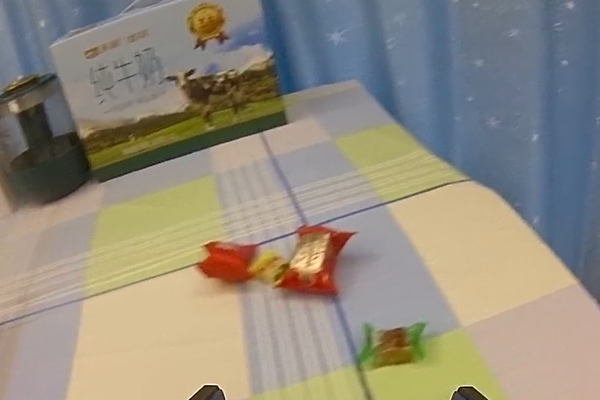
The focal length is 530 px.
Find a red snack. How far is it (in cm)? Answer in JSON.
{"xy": [309, 273], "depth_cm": 39.6}
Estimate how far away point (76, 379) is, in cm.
37.5
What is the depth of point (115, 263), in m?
0.494
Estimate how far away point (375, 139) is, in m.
0.607
